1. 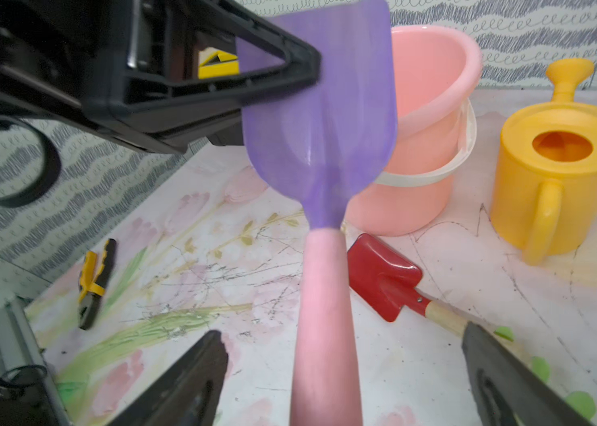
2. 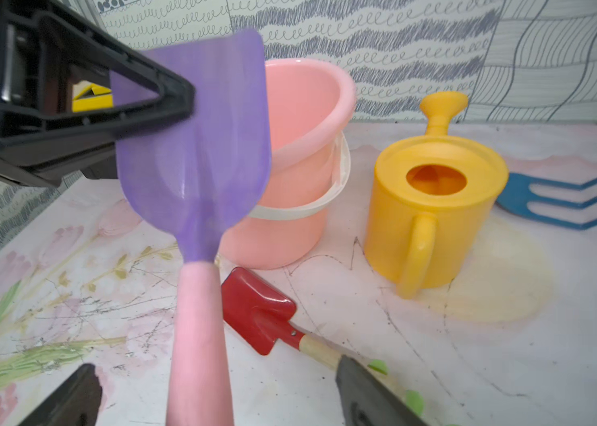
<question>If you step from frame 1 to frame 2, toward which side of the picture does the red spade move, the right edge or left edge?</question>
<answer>left edge</answer>
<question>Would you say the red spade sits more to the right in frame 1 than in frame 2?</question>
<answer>yes</answer>
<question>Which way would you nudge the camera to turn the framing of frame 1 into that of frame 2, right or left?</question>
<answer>right</answer>
